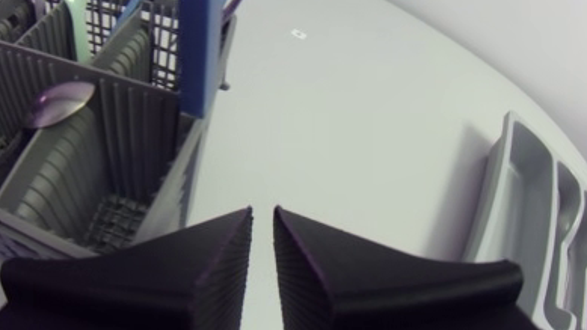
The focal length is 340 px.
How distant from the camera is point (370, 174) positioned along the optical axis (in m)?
0.303

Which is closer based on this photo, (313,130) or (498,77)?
(313,130)

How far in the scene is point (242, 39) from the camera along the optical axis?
1.178 ft

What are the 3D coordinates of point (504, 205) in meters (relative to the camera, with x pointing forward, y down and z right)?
(0.339, 0.053, 0.242)

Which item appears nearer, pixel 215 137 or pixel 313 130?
pixel 215 137

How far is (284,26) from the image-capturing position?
1.318 ft

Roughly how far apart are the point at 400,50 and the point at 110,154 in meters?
0.418

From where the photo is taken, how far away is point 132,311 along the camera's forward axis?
0.039 metres

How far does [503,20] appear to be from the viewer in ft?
1.664

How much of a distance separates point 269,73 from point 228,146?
0.354 ft

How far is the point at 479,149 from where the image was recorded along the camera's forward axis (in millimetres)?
383

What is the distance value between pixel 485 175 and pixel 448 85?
16.4 cm

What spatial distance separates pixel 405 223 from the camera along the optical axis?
28.3 cm

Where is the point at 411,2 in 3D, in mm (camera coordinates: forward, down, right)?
(564, -297, 227)

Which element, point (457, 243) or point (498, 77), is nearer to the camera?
point (457, 243)

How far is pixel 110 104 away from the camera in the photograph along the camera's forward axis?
145 mm

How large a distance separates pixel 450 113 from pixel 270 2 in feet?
0.926
